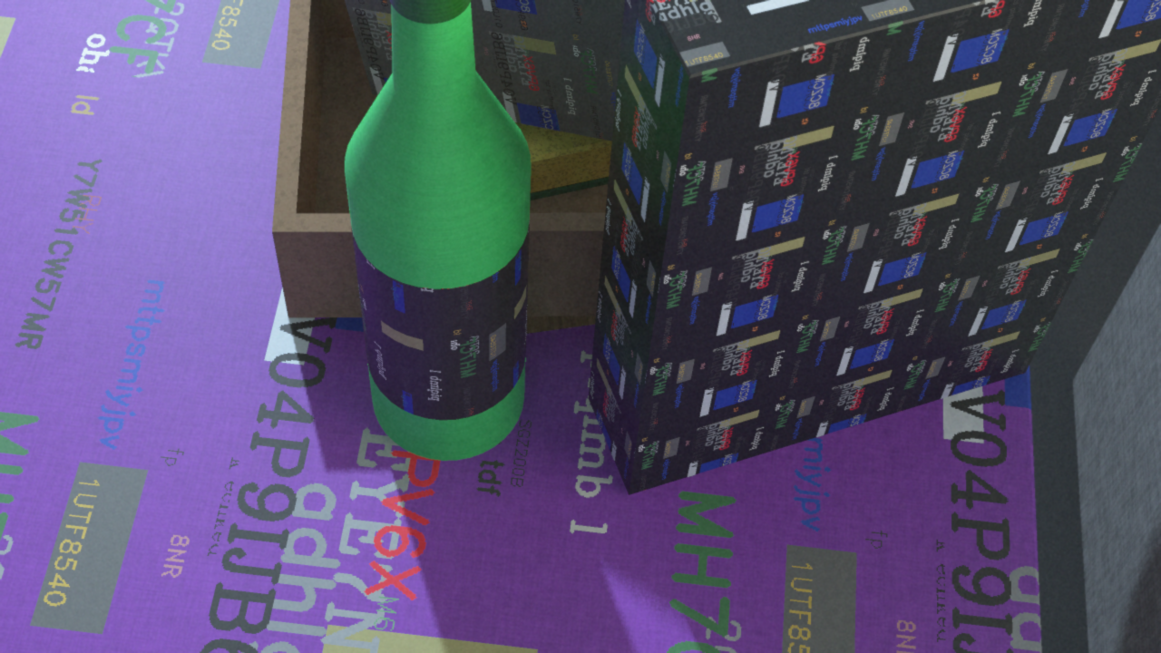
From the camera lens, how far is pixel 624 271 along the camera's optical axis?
28.11 inches

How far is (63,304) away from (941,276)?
440 mm

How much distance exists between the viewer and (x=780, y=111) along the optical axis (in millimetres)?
599

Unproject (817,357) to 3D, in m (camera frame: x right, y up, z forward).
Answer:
(0.108, -0.014, 0.770)

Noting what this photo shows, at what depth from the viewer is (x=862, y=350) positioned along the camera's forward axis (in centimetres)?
78.0

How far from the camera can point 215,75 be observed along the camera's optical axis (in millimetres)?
954

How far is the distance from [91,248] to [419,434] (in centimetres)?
21.6

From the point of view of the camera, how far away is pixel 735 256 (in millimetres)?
670

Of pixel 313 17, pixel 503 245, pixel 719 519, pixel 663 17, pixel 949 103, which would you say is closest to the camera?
pixel 663 17

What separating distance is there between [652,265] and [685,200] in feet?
0.17

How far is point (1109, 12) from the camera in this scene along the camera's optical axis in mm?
621

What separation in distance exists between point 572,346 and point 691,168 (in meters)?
0.27

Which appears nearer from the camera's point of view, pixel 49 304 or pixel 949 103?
pixel 949 103

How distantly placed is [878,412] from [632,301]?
0.619 ft

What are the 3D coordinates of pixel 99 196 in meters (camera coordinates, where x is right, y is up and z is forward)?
(-0.257, 0.070, 0.905)

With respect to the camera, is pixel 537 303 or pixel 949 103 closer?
pixel 949 103

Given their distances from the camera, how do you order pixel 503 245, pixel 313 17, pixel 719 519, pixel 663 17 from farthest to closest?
pixel 313 17, pixel 719 519, pixel 503 245, pixel 663 17

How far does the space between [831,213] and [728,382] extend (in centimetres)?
11.8

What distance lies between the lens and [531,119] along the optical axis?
865 millimetres

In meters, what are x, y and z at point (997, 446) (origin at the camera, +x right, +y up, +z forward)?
(0.208, -0.060, 0.845)

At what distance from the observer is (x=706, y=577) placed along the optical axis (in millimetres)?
800

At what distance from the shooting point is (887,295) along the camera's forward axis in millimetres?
744

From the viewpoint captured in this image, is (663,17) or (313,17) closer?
(663,17)
